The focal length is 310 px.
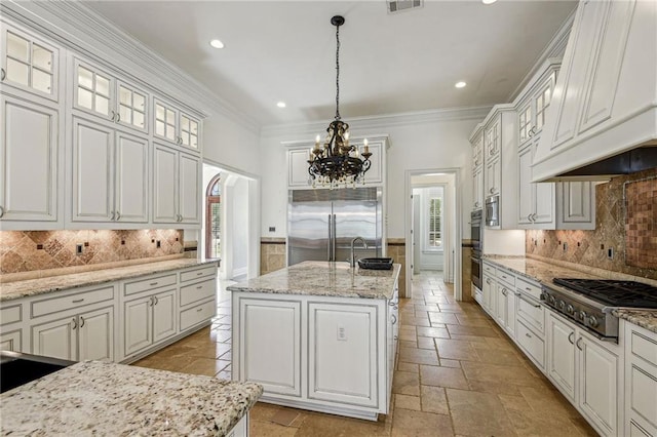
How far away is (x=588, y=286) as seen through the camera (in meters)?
2.16

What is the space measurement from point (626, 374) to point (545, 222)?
1801mm

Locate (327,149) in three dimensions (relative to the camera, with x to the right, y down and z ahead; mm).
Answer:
(-5, -658, 2900)

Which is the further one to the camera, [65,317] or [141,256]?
[141,256]

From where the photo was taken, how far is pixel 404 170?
18.4 ft

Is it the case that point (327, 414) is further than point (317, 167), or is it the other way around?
point (317, 167)

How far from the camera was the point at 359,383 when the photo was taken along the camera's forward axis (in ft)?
6.88

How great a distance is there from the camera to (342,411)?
216 cm

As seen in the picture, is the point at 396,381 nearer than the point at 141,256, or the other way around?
the point at 396,381

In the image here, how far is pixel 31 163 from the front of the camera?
2.28 meters

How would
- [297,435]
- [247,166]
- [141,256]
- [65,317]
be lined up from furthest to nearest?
[247,166] > [141,256] > [65,317] > [297,435]

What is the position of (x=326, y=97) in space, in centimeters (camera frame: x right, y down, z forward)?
(-2, -192, 486)

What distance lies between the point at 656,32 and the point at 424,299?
4.70m

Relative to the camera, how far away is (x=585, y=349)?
6.53 feet

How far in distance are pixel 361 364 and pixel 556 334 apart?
1565 millimetres

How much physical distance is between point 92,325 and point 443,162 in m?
5.31

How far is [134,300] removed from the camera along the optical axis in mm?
2918

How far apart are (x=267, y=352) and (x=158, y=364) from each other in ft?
4.71

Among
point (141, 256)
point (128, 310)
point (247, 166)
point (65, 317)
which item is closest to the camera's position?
point (65, 317)

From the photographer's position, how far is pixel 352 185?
5.27m

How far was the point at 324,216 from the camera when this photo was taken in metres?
5.37

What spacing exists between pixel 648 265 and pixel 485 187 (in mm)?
2457

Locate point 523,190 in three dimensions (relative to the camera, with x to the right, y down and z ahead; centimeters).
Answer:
(229, -33, 360)
